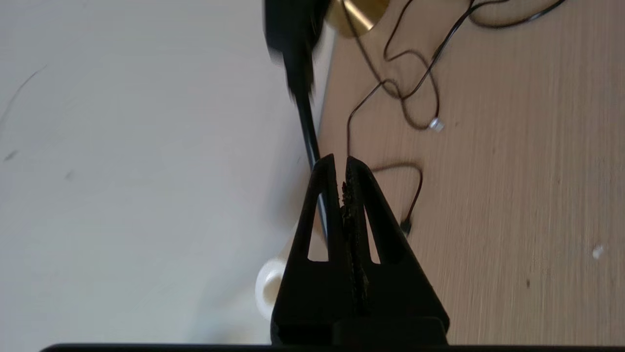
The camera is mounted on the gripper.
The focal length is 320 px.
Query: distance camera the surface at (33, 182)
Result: 30.9 centimetres
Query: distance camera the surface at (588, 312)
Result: 28.6 centimetres
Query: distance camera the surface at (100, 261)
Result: 34.4 centimetres
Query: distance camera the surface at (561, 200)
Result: 32.0 centimetres
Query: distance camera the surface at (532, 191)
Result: 34.0 centimetres
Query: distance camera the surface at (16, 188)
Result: 30.0 centimetres
